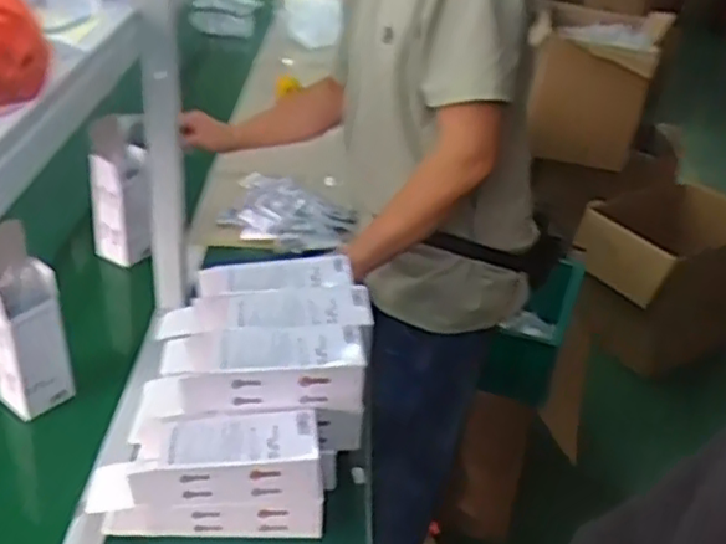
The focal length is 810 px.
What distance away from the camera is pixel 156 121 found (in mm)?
1125

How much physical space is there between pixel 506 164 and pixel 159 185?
51.4 cm

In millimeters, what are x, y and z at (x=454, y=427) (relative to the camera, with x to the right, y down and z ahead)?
(185, 316, 1636)

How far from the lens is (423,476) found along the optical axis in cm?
165.8

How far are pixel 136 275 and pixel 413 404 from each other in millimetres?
586

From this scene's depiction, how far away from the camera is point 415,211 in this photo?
1.199 m

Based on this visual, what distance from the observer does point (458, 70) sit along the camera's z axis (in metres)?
0.975

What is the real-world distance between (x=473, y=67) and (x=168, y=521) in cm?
62.6

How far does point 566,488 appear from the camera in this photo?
1.704 m

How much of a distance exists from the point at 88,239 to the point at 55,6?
1.543 ft

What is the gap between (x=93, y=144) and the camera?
4.098ft

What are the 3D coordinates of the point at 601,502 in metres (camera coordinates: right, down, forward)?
(0.505, 0.489, 1.715)

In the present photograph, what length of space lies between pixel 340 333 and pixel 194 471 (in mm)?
209

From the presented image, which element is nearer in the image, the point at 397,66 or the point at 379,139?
the point at 397,66

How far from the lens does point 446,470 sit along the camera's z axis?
167.5cm

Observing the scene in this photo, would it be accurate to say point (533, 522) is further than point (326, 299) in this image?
Yes

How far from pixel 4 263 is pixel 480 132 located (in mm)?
587

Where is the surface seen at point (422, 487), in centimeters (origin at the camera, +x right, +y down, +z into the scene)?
(12.2, 44.6, 166.7)

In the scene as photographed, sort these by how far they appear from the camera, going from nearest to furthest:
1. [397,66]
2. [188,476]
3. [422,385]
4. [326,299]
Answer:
[188,476] < [326,299] < [397,66] < [422,385]

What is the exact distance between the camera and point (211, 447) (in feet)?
2.816

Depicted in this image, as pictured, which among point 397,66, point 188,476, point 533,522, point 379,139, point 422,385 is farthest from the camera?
point 533,522

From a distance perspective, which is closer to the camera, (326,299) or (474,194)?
(326,299)

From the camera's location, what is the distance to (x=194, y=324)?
96.6cm
